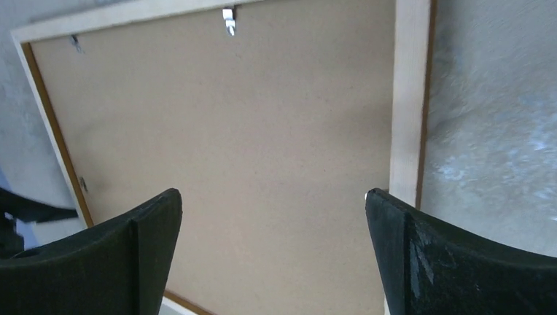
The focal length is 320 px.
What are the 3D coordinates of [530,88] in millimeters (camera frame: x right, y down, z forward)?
(116, -32, 145)

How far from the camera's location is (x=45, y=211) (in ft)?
1.384

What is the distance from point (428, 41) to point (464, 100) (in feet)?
0.117

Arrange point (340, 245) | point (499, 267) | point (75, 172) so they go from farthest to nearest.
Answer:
point (75, 172), point (340, 245), point (499, 267)

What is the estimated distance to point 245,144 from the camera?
0.250 meters

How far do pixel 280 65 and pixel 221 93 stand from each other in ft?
0.190

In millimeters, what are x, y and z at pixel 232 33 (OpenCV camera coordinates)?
(-32, -86, 220)

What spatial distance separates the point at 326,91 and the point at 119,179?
0.291 m

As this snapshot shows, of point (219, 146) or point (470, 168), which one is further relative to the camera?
point (219, 146)

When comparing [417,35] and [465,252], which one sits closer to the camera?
[465,252]

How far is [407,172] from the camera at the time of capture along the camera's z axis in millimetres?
189

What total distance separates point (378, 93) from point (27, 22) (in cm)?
41.4

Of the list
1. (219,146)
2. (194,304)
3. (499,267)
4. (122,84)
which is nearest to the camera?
(499,267)

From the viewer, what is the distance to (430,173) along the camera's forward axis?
18.3 cm

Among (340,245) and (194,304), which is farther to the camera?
(194,304)

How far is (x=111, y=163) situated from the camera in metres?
0.374

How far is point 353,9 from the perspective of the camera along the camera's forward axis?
0.174 m

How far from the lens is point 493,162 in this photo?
0.536 feet

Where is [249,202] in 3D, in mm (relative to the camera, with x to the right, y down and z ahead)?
(-25, 38, 271)

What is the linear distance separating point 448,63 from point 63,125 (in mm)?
440

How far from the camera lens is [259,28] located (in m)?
0.209

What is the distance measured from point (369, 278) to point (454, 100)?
13.8cm

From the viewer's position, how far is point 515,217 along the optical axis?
0.547 ft
